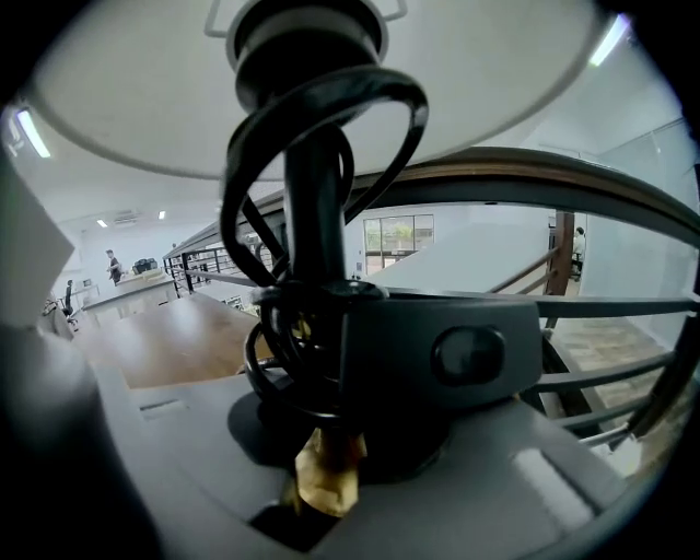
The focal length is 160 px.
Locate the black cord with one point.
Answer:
(353, 90)

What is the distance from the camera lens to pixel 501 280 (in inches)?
48.12

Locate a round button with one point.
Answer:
(471, 352)

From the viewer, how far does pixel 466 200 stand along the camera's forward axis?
19.5 cm

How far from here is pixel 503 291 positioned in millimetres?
1226

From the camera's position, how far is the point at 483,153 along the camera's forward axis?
150 millimetres

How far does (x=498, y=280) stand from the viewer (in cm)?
123.8
